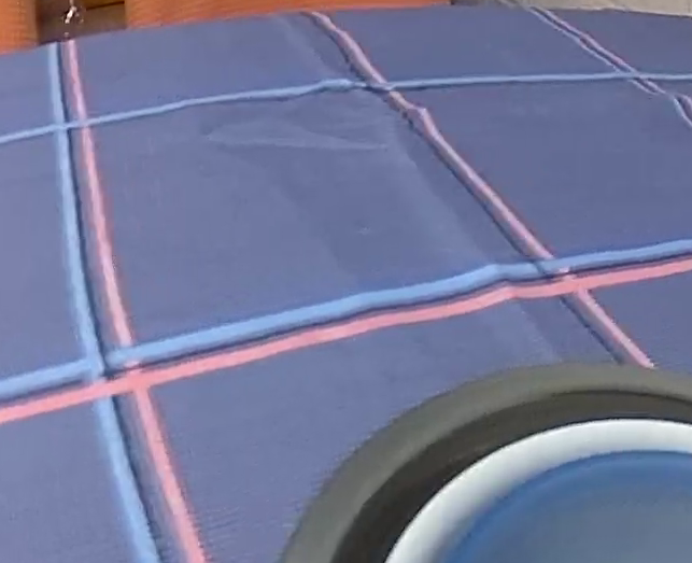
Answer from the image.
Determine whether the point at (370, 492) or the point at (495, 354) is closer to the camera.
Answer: point at (370, 492)
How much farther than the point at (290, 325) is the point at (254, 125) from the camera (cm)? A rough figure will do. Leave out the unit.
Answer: 10
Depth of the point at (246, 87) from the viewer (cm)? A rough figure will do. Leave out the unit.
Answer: 37
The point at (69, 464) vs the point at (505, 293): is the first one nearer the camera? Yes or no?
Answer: Yes.
